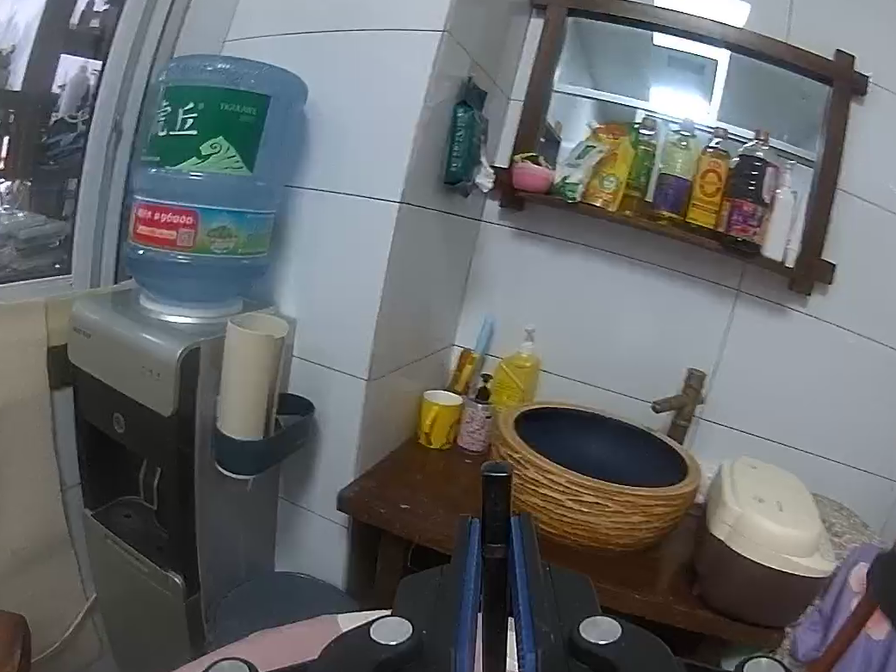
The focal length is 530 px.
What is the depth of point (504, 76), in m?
0.987
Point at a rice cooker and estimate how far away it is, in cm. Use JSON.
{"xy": [763, 556], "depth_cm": 66.0}
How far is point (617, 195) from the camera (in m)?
0.980
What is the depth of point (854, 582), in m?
0.700
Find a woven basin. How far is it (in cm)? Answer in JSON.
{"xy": [563, 483], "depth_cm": 78.2}
